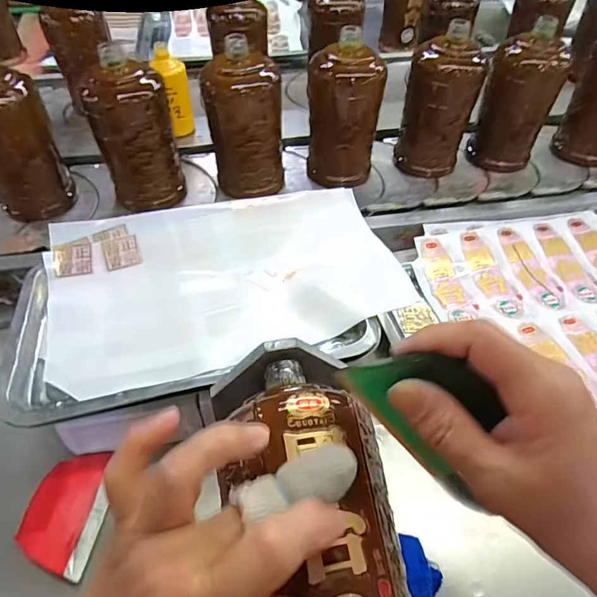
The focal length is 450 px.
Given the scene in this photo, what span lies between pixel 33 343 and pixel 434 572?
1.164 feet

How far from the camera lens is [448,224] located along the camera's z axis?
55.1 cm

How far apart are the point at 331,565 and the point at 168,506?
0.08m

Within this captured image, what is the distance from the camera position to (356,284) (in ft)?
1.38

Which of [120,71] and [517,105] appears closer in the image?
[120,71]

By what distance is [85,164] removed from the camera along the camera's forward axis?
63.6 centimetres

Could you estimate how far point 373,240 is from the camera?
18.22 inches

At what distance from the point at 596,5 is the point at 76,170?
954 millimetres

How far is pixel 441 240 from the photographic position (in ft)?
1.73

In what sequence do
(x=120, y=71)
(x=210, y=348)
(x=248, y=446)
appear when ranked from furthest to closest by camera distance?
(x=120, y=71), (x=210, y=348), (x=248, y=446)

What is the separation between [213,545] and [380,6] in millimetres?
1138

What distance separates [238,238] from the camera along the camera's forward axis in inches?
18.60

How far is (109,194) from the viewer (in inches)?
23.60

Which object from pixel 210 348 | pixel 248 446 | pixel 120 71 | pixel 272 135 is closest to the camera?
pixel 248 446

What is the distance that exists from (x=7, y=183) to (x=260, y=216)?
304mm

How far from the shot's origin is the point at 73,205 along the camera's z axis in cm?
58.2

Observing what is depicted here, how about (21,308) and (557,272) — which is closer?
(21,308)

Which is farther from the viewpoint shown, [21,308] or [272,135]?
[272,135]

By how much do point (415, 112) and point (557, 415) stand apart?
50.7 centimetres

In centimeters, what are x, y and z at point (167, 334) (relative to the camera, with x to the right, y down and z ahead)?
(-11.6, 3.2, 40.1)

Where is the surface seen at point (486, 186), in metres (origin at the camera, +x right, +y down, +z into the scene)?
(0.257, -0.153, 0.616)

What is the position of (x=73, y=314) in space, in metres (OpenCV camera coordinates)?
(-0.205, 0.015, 0.412)

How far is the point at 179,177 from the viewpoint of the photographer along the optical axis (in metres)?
0.58
